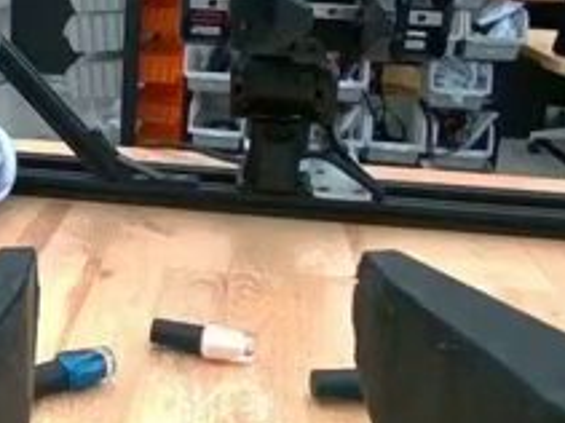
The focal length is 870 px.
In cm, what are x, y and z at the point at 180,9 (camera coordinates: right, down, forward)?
(-30.0, -59.3, 250.9)

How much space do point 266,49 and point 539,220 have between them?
313mm

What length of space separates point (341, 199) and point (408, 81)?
1632 millimetres

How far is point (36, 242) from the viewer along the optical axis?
2.116 ft

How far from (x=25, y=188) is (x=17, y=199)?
0.061ft

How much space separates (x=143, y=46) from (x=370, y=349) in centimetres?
258.2

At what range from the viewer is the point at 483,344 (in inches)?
3.29

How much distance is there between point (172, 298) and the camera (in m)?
0.585

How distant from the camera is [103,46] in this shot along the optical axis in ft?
8.786

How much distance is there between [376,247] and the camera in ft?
2.348

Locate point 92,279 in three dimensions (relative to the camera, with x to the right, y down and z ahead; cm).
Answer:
(-13.3, 4.8, 59.7)

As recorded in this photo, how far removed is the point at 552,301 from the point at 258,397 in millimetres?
261

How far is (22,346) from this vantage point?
9.1 centimetres

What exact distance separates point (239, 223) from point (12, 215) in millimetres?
188

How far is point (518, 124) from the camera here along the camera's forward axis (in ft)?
11.737

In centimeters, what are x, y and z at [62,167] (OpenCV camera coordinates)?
(-20.1, -4.0, 77.4)

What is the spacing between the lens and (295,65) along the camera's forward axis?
2.356ft

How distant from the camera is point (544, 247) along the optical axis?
749 mm
